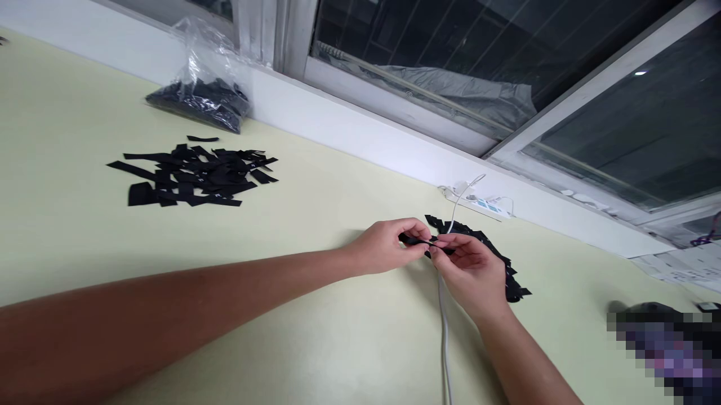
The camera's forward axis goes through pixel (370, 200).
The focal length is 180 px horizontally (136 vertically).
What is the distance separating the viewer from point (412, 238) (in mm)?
269

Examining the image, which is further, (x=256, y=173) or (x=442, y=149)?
(x=442, y=149)

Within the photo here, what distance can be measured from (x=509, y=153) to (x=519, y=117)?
24.4 centimetres

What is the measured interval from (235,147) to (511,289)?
677mm

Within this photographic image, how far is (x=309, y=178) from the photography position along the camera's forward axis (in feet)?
1.209

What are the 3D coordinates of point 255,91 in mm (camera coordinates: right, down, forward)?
(-285, -358, 447)

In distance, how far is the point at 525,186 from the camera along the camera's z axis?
0.578m

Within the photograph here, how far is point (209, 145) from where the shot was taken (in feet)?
1.128

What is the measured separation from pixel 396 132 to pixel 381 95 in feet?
0.495

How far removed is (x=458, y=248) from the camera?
270 millimetres

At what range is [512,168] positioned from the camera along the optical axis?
589mm

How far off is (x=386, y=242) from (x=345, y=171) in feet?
0.918

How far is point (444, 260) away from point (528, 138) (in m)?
0.556

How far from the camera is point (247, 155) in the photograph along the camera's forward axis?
1.173 ft

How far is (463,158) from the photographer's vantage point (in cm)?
52.9

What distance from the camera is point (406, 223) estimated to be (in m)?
0.242

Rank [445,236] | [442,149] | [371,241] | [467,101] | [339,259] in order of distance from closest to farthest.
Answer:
[339,259]
[371,241]
[445,236]
[442,149]
[467,101]

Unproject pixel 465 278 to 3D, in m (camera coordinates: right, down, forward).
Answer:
(0.113, 0.123, 0.214)

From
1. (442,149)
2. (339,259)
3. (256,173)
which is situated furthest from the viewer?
(442,149)

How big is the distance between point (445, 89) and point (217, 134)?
710 mm

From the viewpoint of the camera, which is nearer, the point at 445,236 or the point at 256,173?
the point at 445,236

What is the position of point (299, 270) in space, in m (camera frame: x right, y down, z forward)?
(-0.070, 0.092, 0.177)

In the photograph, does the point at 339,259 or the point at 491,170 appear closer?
the point at 339,259
